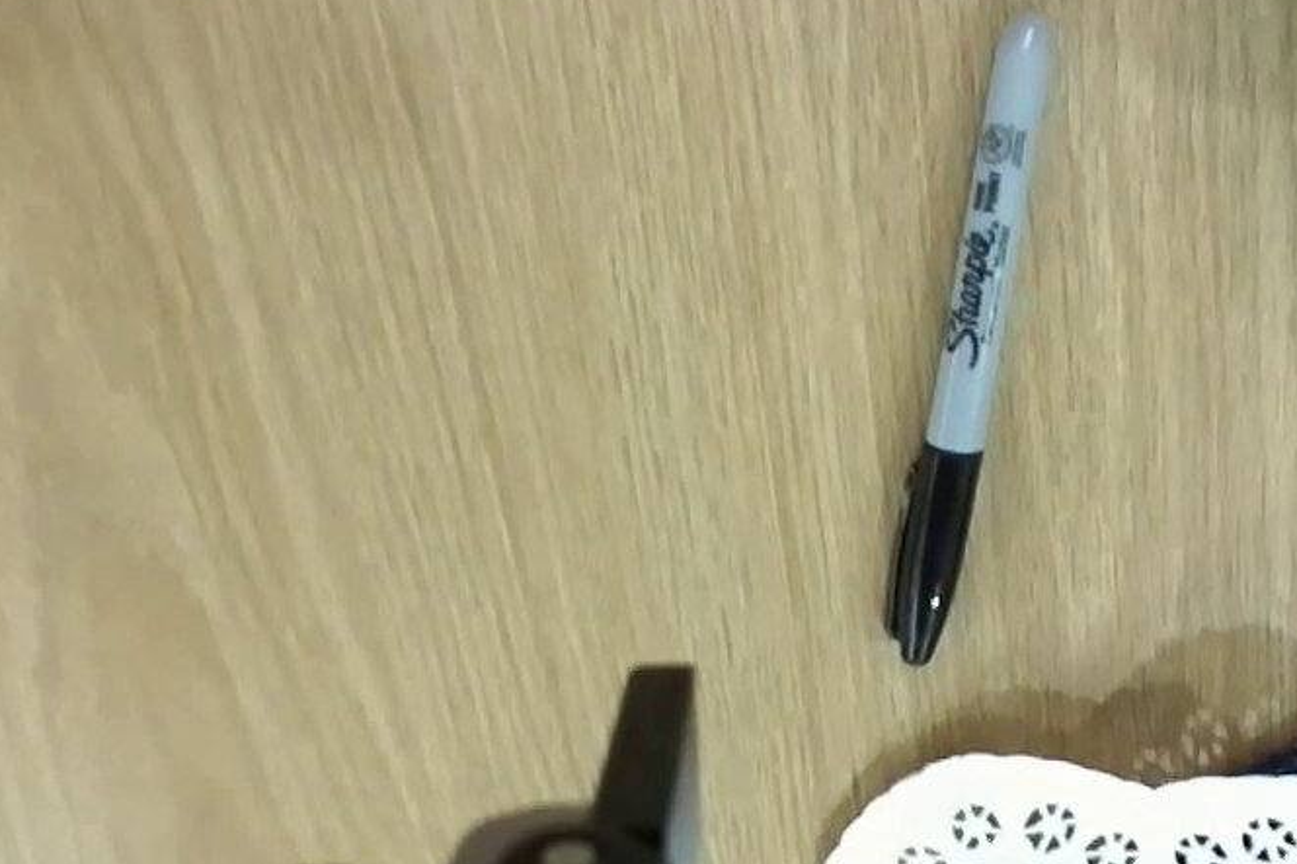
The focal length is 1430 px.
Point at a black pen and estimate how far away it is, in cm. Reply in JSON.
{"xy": [931, 539], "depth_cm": 30.7}
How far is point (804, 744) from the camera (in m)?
0.335
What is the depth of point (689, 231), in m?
0.291
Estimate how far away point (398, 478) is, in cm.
30.9
